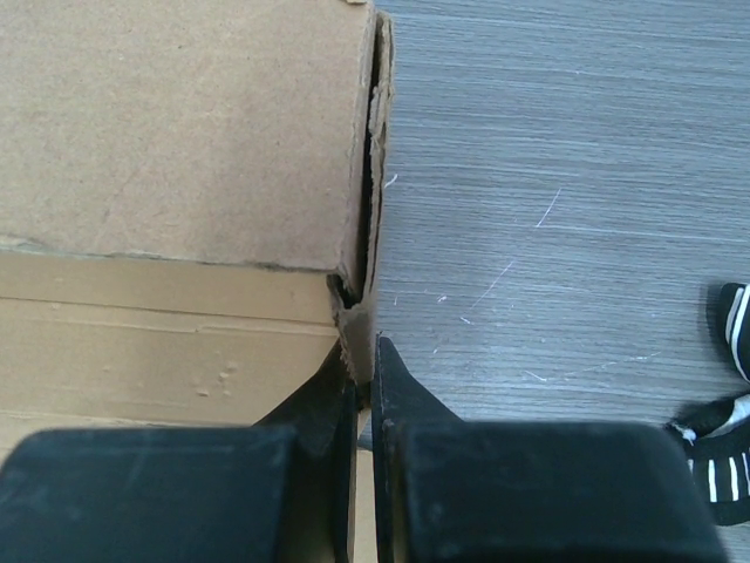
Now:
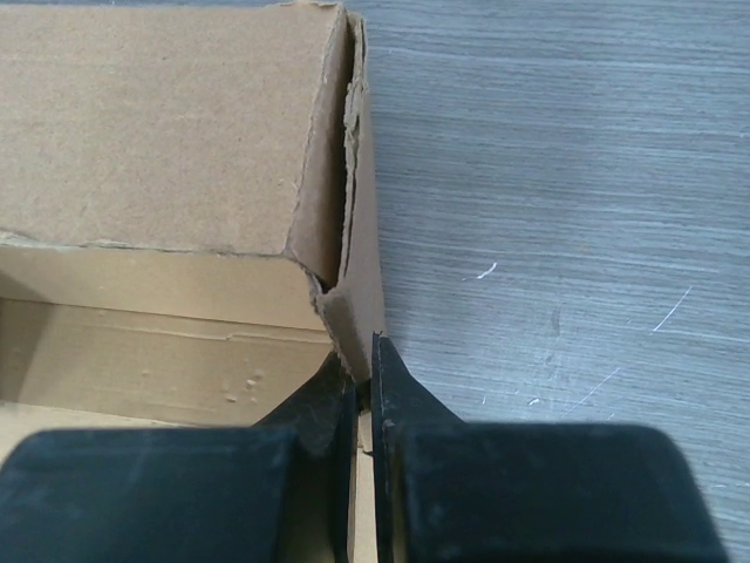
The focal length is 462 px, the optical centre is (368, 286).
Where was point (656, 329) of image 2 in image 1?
[539, 224]
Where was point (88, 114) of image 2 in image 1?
moved
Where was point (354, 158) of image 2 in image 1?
moved
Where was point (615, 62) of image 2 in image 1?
[477, 18]
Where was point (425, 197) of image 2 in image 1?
hidden
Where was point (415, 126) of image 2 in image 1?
hidden
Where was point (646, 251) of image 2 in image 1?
[520, 160]
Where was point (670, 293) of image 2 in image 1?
[545, 194]
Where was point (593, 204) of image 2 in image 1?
[473, 123]
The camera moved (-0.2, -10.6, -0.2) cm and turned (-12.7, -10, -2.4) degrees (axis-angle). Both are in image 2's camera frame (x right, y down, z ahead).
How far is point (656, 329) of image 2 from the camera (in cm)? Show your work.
Same point in image 1: (539, 224)
Lens distortion: small
With the camera's turn undone = (539, 224) rotated by (12.7, 10, 2.4) degrees = (657, 114)
Shift in y = 114 - 329 = -215 px
Pixels from centre = 114 - 286 = -172 px
Depth = (focal length * move down - pixels from centre * move ahead) / shift = (462 * (-10.6) - (-172) * (-0.2)) / (-215) = (-4897.2 - 34.4) / (-215) = -4931.6 / (-215) = 22.9 cm
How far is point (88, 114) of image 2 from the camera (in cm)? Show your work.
Same point in image 1: it moved, so can't triangulate
Estimated depth: about 7.5 cm
